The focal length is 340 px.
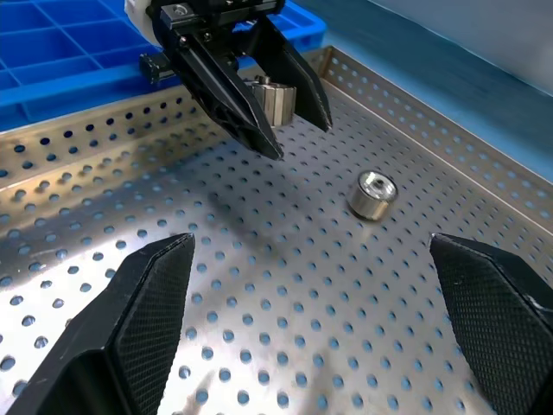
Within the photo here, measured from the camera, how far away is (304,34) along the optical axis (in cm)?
34.0

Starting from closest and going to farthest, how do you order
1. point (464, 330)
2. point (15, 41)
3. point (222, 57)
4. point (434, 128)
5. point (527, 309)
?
point (527, 309) < point (464, 330) < point (222, 57) < point (15, 41) < point (434, 128)

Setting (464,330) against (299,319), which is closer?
(464,330)

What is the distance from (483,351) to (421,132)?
13.16 inches

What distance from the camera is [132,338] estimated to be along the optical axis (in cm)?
6.3

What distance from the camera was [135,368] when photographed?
6.3cm

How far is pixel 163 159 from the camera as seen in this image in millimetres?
273

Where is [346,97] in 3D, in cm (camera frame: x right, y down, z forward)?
(8.9, -13.2, 40.5)

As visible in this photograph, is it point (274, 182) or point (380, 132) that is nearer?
point (274, 182)

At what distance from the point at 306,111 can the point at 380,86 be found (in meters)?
0.201

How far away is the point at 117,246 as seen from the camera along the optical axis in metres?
0.219

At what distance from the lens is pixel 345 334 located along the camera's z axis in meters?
0.214

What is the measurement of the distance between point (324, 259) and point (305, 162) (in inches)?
4.01

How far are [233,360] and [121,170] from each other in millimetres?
162

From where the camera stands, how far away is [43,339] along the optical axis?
0.175m

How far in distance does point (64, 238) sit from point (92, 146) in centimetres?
7.6

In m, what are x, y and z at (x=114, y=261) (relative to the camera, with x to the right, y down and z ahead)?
(-0.099, 0.034, 0.211)

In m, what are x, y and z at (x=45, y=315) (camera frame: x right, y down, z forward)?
(-0.123, 0.058, 0.181)

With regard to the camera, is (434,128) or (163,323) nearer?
(163,323)

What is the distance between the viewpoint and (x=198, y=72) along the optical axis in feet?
0.577

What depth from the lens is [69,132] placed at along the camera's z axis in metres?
0.235

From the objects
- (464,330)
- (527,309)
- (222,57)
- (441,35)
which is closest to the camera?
(527,309)

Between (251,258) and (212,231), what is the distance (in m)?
0.034
